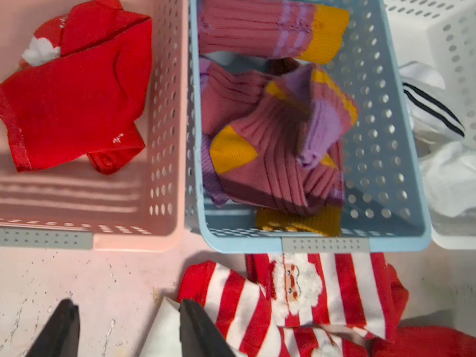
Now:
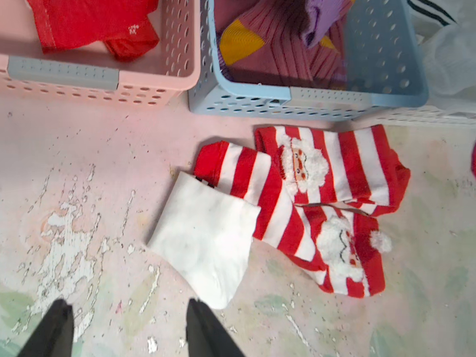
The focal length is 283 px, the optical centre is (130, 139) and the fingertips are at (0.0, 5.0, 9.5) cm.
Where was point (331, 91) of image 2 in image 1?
[326, 239]
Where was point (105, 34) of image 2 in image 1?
[85, 151]
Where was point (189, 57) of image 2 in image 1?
[172, 202]
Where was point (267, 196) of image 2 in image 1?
[255, 331]
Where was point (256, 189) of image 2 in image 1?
[243, 317]
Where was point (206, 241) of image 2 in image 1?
out of view
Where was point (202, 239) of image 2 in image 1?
out of view
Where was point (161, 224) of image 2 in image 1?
out of view
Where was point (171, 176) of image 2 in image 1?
[155, 301]
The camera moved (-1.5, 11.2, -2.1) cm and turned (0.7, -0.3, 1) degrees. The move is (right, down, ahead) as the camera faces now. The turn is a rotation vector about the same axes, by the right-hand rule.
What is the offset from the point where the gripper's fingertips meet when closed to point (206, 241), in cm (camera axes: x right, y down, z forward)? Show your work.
In image 1: out of view, so can't triangulate
Depth by eye ≈ 25.4 cm
Right of the camera ≈ 6.8 cm
Down from the camera ≈ 8.5 cm
From the fingertips = (right, down, depth) - fingertips = (6.8, 8.5, 25.4) - (0.0, 5.0, 9.5) = (6.8, 3.5, 15.9) cm
Would the fingertips close on that exact spot? no
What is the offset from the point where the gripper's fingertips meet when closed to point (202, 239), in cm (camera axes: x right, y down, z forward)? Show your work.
In image 1: out of view, so can't triangulate
Depth by eye ≈ 25.4 cm
Right of the camera ≈ 6.4 cm
Down from the camera ≈ 8.4 cm
From the fingertips = (right, down, depth) - fingertips = (6.4, 8.4, 25.4) - (0.0, 5.0, 9.5) = (6.4, 3.4, 15.9) cm
Would the fingertips close on that exact spot? no
